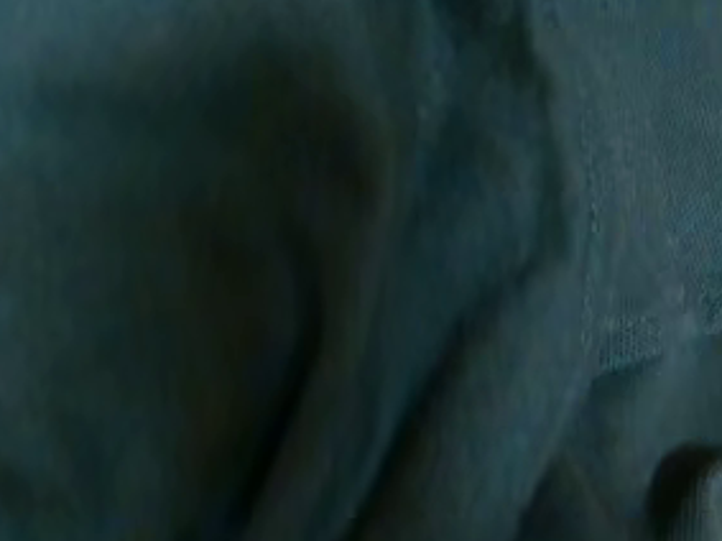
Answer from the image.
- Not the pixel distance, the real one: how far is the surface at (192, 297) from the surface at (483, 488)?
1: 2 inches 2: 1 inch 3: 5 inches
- 1: 2 inches
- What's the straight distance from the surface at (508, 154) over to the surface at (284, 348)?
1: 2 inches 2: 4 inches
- 1: 2 inches
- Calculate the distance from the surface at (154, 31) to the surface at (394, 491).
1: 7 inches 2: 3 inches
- 2: 3 inches
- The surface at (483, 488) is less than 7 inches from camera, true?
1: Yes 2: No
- 1: Yes
